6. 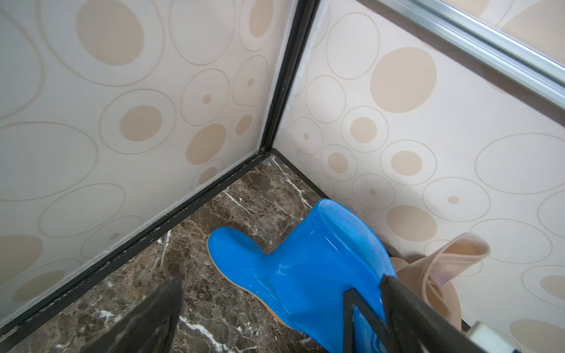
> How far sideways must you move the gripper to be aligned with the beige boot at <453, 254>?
22.8cm right
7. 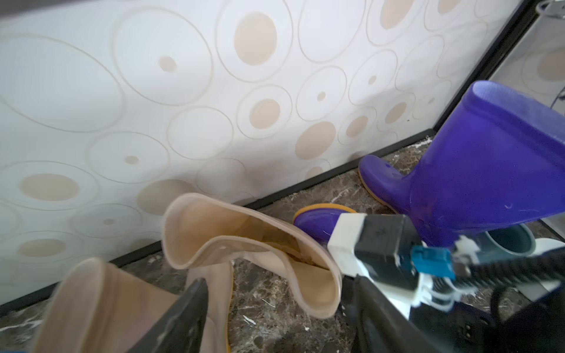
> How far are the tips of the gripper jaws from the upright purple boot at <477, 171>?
31.3cm
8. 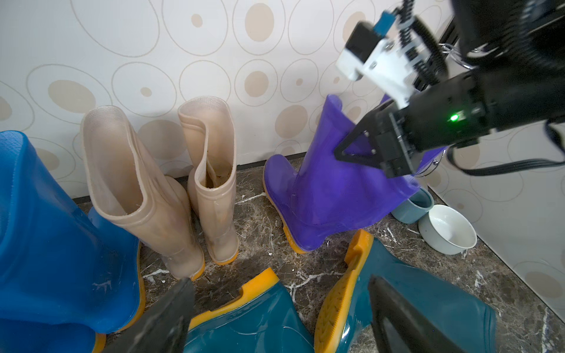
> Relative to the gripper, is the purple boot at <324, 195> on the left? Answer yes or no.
no
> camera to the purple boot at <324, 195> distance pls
31.2cm
